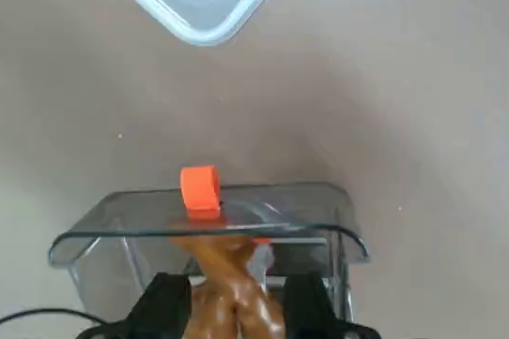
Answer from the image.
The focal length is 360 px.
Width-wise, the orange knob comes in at 1.6 cm.
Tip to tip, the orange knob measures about 2.3 cm.
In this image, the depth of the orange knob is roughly 15.2 cm.
